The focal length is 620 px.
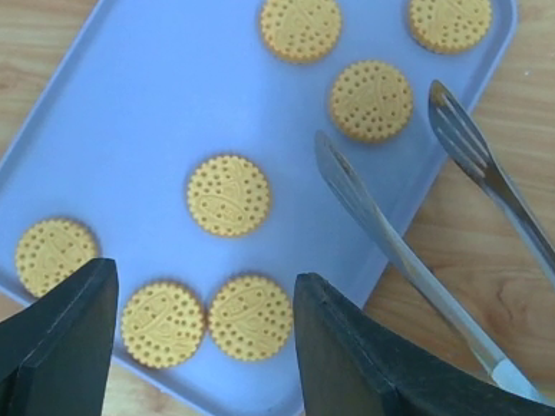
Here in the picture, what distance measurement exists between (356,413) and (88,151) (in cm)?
30.3

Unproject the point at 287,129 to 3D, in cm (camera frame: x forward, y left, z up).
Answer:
(36.9, -0.5, 4.6)

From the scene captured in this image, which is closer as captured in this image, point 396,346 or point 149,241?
point 396,346

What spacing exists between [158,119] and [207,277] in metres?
0.098

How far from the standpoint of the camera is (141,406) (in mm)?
350

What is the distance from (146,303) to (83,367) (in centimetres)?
23.8

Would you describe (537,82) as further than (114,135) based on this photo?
Yes

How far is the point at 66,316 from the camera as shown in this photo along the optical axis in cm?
10.3

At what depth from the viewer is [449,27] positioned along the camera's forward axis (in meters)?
0.377

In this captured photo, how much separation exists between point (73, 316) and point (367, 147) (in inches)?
11.28

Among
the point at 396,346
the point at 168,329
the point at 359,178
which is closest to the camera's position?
the point at 396,346

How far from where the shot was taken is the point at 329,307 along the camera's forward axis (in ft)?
0.382

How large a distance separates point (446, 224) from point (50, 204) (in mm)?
232

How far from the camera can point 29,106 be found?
0.361 meters

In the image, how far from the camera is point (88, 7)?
370 millimetres

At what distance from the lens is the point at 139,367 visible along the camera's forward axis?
0.343 m

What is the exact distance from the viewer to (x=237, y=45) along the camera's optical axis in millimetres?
371

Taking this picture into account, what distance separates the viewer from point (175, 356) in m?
0.342

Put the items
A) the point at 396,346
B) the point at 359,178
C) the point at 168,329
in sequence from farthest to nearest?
1. the point at 359,178
2. the point at 168,329
3. the point at 396,346

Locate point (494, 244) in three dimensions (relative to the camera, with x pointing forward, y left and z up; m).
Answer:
(0.375, -0.124, -0.021)

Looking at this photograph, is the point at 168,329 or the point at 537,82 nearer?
the point at 168,329

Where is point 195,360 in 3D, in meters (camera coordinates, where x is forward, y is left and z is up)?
(0.351, 0.047, -0.087)

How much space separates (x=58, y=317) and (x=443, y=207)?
0.304 m
